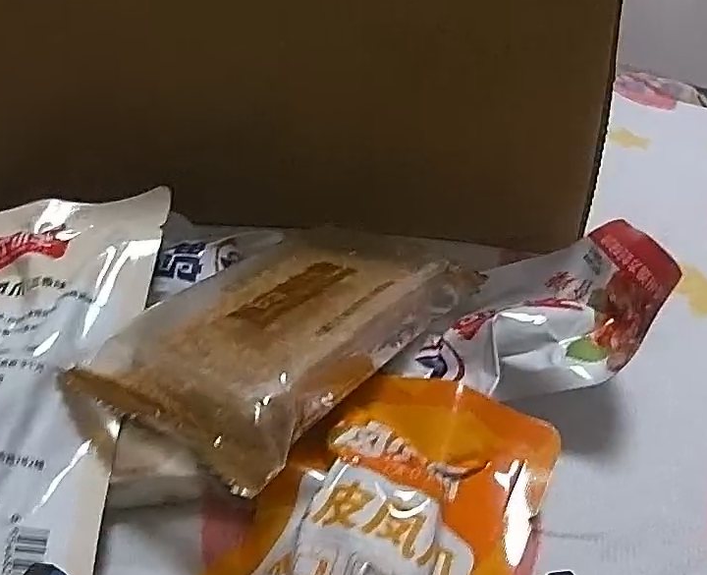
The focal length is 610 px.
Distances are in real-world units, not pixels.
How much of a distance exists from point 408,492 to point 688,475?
0.081 meters

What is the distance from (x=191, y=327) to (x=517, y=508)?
8.5cm

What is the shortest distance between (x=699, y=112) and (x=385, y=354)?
31.1cm

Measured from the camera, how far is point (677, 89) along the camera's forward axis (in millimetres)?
1199

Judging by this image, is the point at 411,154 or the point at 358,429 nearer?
the point at 358,429

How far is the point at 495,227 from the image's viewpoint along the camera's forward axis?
0.676ft

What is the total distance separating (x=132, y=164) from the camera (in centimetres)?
21.7

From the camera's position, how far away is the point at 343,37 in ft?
0.562

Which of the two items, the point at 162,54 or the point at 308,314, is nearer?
the point at 308,314

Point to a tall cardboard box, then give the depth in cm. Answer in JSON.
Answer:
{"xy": [277, 68], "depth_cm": 18.2}

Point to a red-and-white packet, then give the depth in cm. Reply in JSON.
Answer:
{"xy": [572, 321], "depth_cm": 15.4}

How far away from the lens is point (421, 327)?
159mm

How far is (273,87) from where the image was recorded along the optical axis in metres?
0.187

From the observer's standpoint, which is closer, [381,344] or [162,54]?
[381,344]

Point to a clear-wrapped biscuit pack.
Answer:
(269, 353)

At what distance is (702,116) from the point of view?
12.78 inches

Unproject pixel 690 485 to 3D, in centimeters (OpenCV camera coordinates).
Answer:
(9.0, 4.7, 13.6)

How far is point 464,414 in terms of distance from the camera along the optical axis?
0.139m

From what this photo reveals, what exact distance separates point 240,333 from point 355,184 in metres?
0.090

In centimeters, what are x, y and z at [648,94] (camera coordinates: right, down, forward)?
(18.9, -13.1, 34.5)
